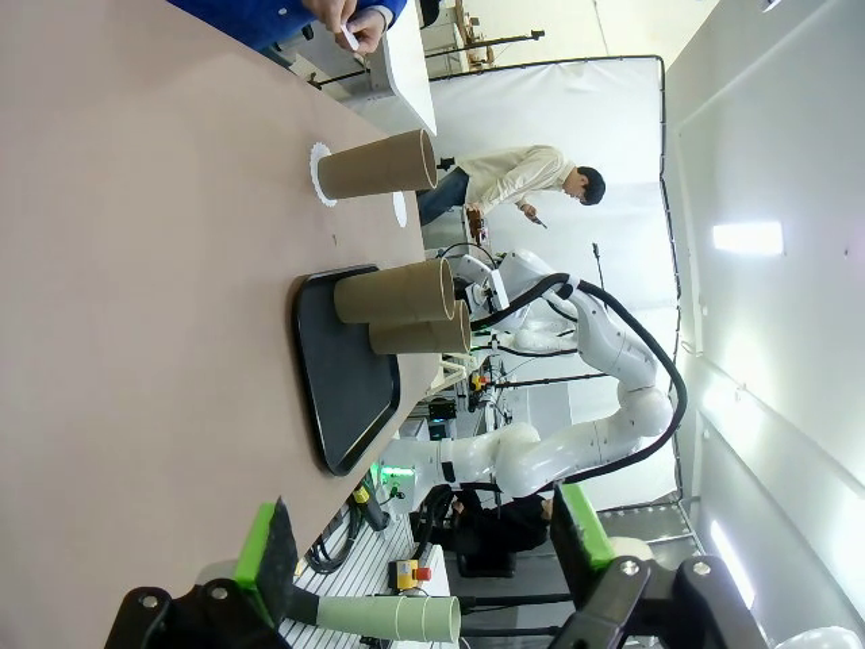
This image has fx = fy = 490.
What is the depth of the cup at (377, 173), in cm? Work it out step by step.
Real span ≈ 7.0 cm
Edges: (374, 142), (379, 192)
Apparent span = √((379 - 374)² + (192 - 142)²) = 50 px
Distance = focal length · real span / apparent span = 490 · 7.0 / 50 = 68.6 cm
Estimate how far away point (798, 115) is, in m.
1.89
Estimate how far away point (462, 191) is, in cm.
277.9
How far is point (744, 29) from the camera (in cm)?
215.5
